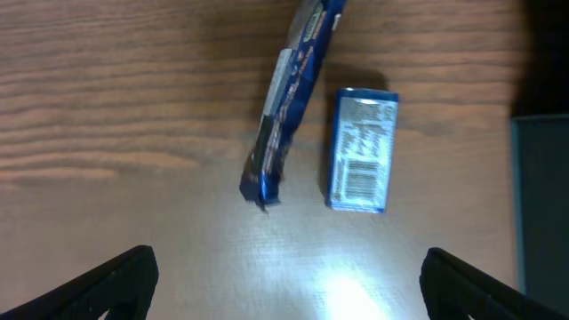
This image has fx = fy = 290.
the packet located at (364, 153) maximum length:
77 mm
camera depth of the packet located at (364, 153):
181 mm
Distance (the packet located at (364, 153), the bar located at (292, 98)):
57 mm
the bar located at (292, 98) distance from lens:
175 mm
